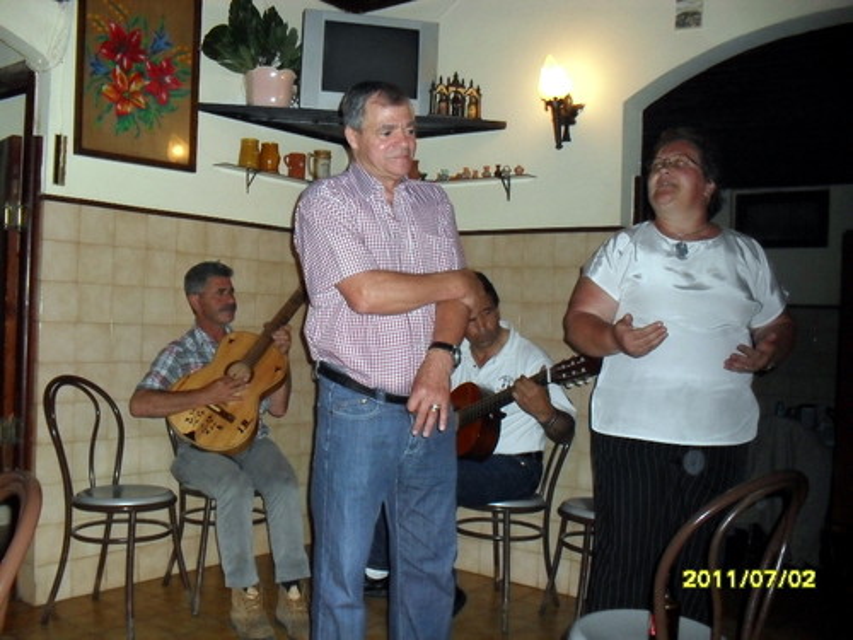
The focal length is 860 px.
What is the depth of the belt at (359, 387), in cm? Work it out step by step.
Edges: (316, 367), (405, 404)
True size ≈ 24.5 cm
Apparent size = sqrt((405 - 316)^2 + (404 - 367)^2) = 96 px
Depth = focal length * true size / apparent size = 860 * 24.5 / 96 = 219.5 cm
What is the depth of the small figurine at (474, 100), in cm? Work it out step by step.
Edges: (471, 80), (471, 119)
True size ≈ 17.1 cm
Apparent size = 119 - 80 = 39 px
Depth = focal length * true size / apparent size = 860 * 17.1 / 39 = 377.1 cm
